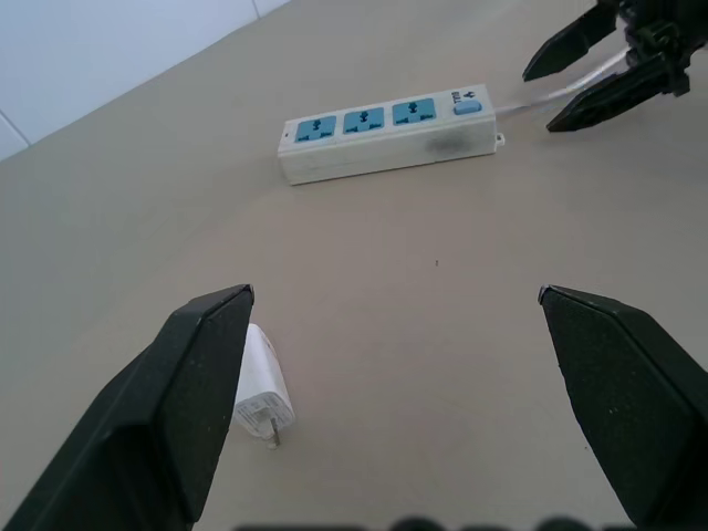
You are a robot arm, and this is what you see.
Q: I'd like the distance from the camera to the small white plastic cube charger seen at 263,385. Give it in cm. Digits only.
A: 20.1
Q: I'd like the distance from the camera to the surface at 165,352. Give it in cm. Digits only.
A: 6.7
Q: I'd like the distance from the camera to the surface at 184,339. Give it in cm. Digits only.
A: 7.0
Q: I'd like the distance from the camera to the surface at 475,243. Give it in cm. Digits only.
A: 27.9
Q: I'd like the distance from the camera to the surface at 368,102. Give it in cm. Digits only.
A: 42.3
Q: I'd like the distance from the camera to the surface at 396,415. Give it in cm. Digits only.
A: 21.5
